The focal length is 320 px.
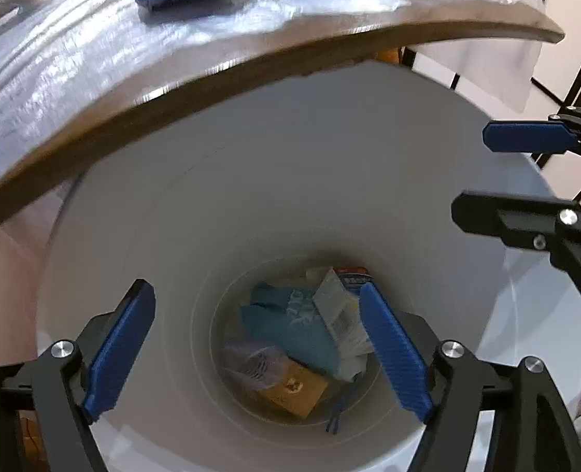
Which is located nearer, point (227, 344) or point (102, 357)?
point (102, 357)

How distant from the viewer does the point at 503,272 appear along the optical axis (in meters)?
0.188

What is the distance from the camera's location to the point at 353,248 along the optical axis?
0.302 meters

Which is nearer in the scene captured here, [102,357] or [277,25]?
[102,357]

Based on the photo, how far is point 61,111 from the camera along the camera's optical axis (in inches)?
3.26

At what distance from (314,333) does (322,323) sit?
13 mm

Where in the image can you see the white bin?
[206,190]

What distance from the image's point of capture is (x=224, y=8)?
126mm

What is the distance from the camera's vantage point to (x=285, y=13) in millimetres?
121

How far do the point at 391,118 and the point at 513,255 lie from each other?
127 mm

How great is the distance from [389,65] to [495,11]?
0.133 metres

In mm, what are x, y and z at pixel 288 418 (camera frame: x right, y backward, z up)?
(3, -265, -172)

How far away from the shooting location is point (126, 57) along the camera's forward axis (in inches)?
3.94

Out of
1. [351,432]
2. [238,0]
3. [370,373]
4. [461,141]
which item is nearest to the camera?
[238,0]

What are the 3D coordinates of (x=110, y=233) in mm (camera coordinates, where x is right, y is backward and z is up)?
(-81, -127, 0)

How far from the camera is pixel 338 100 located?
18.3 centimetres

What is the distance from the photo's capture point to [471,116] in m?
0.168

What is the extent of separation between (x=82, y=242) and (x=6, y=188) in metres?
0.044
